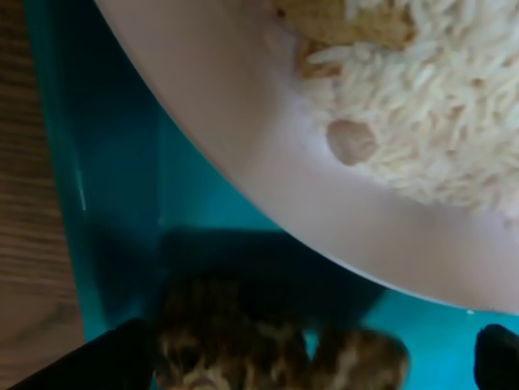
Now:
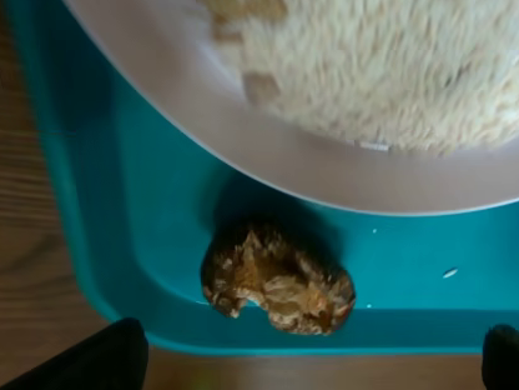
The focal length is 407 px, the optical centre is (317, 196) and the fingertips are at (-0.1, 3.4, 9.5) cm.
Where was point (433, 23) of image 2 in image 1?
out of view
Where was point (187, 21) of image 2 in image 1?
[264, 46]
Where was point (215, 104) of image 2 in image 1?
[293, 166]
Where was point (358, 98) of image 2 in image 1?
[482, 153]
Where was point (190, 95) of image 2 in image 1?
[268, 160]
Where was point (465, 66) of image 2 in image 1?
out of view
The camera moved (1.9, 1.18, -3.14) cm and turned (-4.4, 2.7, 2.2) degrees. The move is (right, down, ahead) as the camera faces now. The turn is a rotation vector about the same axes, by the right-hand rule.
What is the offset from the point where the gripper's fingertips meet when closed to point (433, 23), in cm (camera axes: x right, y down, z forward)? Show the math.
In image 1: out of view, so can't triangulate
Depth ≈ 10.1 cm
Right of the camera = (x − centre x) × depth ÷ focal length = (433 − 317) × 10.1 ÷ 407 = 2.9 cm
Down from the camera = (y − centre y) × depth ÷ focal length = (23 − 196) × 10.1 ÷ 407 = -4.3 cm
Offset = (right, down, depth) − fingertips = (2.9, -4.3, 10.1) − (-0.1, 3.4, 9.5) = (3.0, -7.7, 0.6) cm
Between the fingers? no
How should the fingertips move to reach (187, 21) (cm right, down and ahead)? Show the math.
In image 1: (264, 46)
Lens distortion: small
With the camera's turn undone = (264, 46) rotated by (4.4, -2.7, -2.2) degrees = (236, 11)
Shift in x = 236 − 187 = 49 px
Pixels from centre = 236 − 317 = -81 px
Depth = (focal length × move right − pixels from centre × move ahead) ÷ shift = (407 × 1.9 − (-81) × (-3.14)) ÷ 49 = (773.3 − 254.34) ÷ 49 = 518.96 ÷ 49 = 10.6 cm
Right of the camera = (x − centre x) × depth ÷ focal length = (187 − 317) × 10.6 ÷ 407 = -3.4 cm
Down from the camera = (y − centre y) × depth ÷ focal length = (21 − 196) × 10.6 ÷ 407 = -4.6 cm
Offset = (right, down, depth) − fingertips = (-3.4, -4.6, 10.6) − (-0.1, 3.4, 9.5) = (-3.3, -8.0, 1.1) cm
Between the fingers? no
